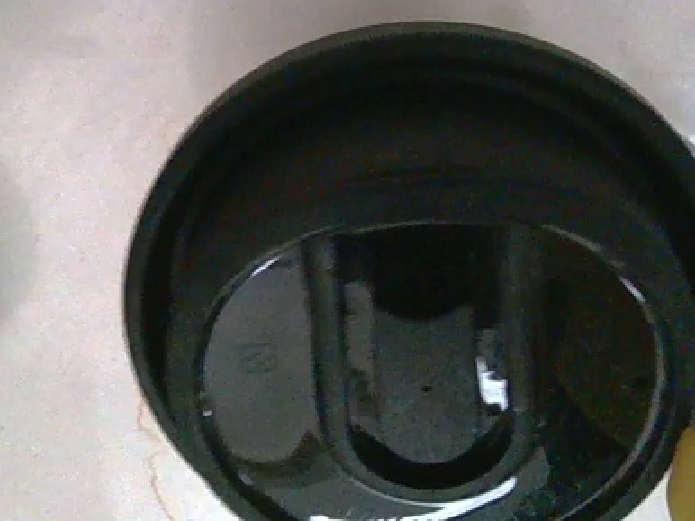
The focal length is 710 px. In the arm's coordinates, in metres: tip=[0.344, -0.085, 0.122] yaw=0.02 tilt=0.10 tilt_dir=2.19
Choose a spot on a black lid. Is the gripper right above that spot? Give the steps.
Black lid: at (425, 296)
Spot straight below the gripper: (323, 453)
Gap right in the picture ~ 0.011 m
Gap up in the picture ~ 0.025 m
Picture right, in the arm's axes = (cos(yaw), sin(yaw)) = (cos(0.02), sin(0.02)) = (1.000, 0.020)
Picture up, in the arm's axes = (-sin(yaw), cos(yaw)) = (-0.020, 1.000)
Move = gap right * picture right + gap up * picture up = 0.011 * (1.000, 0.020) + 0.025 * (-0.020, 1.000) = (0.010, 0.025) m
New position = tip + move = (0.344, -0.085) + (0.010, 0.025) = (0.354, -0.060) m
Distance to move = sqrt(0.010**2 + 0.025**2) = 0.027 m
Lined up (within 0.02 m)? 0.027 >= 0.02, so no
